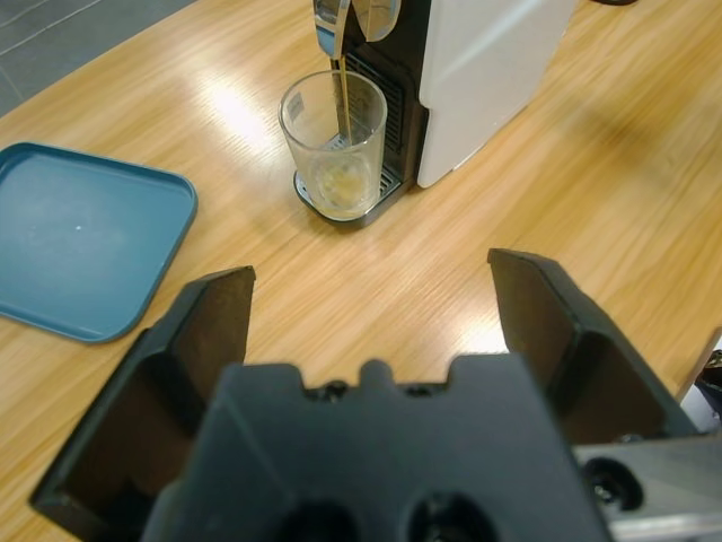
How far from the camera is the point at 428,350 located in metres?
0.276

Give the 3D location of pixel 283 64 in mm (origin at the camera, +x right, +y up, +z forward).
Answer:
(-99, 265, 389)

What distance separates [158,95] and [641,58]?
1.875 ft

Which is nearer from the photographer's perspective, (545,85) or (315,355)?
(315,355)

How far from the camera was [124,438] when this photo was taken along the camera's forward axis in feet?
0.210

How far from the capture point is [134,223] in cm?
31.5

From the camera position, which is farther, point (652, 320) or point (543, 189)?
point (543, 189)

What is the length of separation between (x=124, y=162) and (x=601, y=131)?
0.491 meters

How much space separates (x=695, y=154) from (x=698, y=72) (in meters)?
0.142

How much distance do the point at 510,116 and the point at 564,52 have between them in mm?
147

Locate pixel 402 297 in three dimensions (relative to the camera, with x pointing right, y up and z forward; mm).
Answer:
(29, -4, 292)

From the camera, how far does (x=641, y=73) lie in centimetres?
38.5

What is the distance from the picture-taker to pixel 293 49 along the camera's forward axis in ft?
1.307

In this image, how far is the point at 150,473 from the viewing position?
69 mm

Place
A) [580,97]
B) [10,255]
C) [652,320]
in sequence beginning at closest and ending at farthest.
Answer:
[652,320] → [10,255] → [580,97]

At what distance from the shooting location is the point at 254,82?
14.91 inches

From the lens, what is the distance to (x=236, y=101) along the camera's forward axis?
0.370 metres
